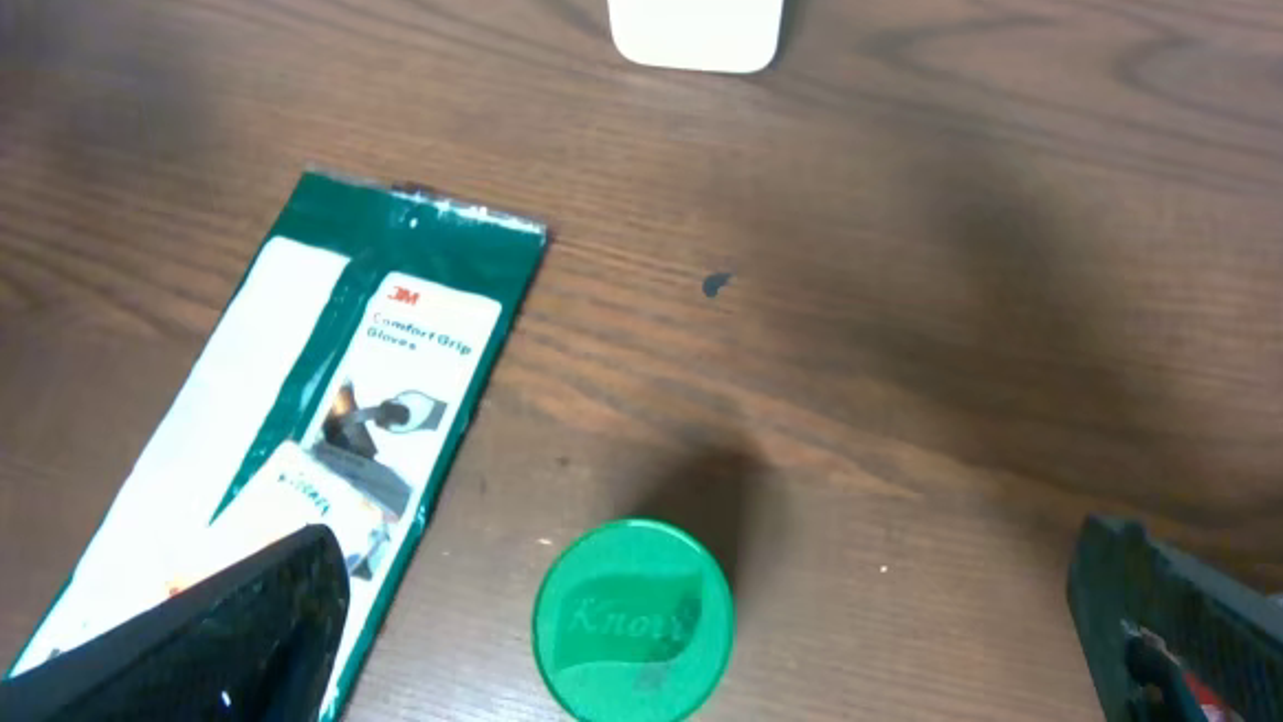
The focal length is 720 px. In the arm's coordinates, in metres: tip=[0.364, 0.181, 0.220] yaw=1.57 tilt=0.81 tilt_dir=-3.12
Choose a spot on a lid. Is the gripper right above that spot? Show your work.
Lid: pixel (632, 619)
Spot straight below the gripper: (708, 599)
Offset right in the picture ≈ -0.024 m
Offset up in the picture ≈ -0.006 m
Picture right, in the arm's axes = (cos(yaw), sin(yaw)) = (cos(1.57), sin(1.57)) = (0.001, 1.000)
Picture up, in the arm's axes = (-sin(yaw), cos(yaw)) = (-1.000, 0.001)
Move = offset right * picture right + offset up * picture up = -0.024 * (0.001, 1.000) + (-0.006) * (-1.000, 0.001) = (0.006, -0.024) m
Target = tip + move = (0.364, 0.181) + (0.006, -0.024) = (0.370, 0.157) m
Distance to move = sqrt(0.006^2 + (-0.024)^2) = 0.025 m
Lined up (within 0.02 m)? 0.025 >= 0.02, so no
